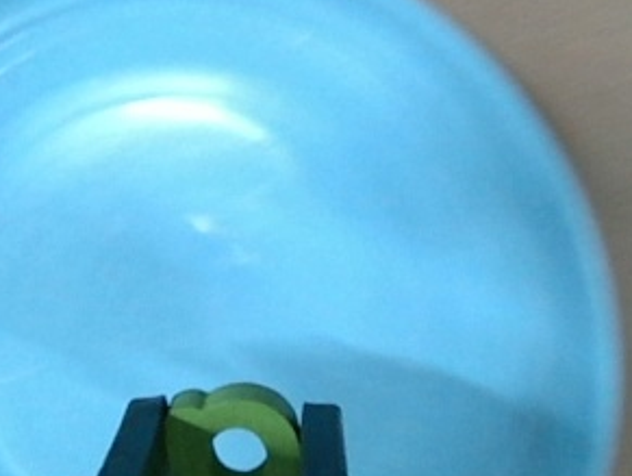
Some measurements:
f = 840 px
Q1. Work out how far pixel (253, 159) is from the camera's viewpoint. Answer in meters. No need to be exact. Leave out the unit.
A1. 0.20

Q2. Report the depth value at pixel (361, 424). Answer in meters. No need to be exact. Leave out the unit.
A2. 0.21

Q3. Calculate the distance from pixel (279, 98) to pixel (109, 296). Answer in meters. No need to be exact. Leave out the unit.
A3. 0.07

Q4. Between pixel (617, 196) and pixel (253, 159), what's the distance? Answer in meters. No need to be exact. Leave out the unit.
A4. 0.09

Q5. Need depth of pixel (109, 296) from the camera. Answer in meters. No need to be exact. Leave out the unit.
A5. 0.21

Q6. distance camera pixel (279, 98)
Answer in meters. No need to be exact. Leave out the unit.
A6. 0.19

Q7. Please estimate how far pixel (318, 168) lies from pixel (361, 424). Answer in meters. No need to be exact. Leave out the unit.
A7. 0.06

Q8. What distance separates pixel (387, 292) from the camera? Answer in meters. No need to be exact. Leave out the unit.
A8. 0.20

